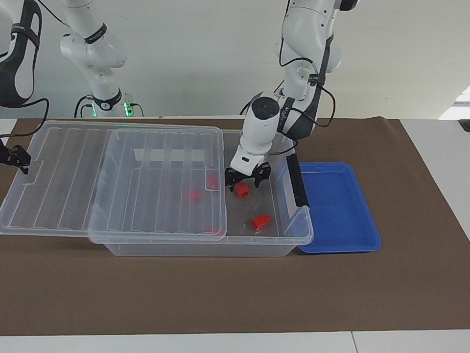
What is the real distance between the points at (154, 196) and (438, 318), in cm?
84.4
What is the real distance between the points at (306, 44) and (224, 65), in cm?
106.0
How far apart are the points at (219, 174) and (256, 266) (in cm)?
29.6
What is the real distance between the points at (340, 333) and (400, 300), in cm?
21.3
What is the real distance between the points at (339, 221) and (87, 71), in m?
1.059
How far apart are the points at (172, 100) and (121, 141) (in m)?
1.092
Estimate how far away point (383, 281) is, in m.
0.874
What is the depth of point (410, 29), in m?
1.624
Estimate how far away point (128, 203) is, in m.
0.807
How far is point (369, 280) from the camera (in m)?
0.874
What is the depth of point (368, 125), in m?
1.247
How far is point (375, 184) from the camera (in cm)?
107.2
